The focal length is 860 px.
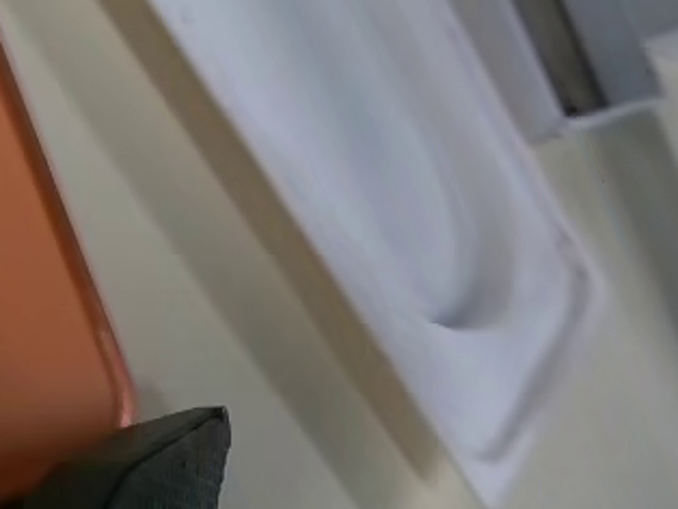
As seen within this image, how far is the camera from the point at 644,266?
261 mm

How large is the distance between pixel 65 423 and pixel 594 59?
0.779 ft

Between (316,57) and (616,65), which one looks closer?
(316,57)

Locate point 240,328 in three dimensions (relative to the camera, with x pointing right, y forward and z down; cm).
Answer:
(-1.4, 12.7, 1.1)

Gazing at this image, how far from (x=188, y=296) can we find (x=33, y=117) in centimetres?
3.0

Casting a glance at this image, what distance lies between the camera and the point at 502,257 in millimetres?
189

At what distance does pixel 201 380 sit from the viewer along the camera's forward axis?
0.118 m

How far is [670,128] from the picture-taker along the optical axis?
33.1cm

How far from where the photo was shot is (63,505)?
0.071m

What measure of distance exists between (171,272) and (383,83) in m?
0.078

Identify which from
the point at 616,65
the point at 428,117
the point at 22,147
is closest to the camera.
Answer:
the point at 22,147

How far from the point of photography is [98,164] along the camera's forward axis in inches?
4.73

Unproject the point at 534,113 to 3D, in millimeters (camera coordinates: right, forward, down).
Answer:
(51, 224, -37)

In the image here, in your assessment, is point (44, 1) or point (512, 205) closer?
point (44, 1)

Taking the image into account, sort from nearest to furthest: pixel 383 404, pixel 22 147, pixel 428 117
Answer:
pixel 22 147
pixel 383 404
pixel 428 117

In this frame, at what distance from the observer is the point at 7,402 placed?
0.089 metres

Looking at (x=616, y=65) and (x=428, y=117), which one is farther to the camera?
(x=616, y=65)

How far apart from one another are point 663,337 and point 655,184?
0.218 feet

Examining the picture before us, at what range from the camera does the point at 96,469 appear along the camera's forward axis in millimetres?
76

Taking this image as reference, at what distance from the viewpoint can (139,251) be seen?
4.70 inches

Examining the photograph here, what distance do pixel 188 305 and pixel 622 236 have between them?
17.3 cm

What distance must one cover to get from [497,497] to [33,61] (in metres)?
0.104

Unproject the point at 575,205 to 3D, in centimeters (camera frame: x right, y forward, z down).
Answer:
(6.5, 23.4, -1.3)
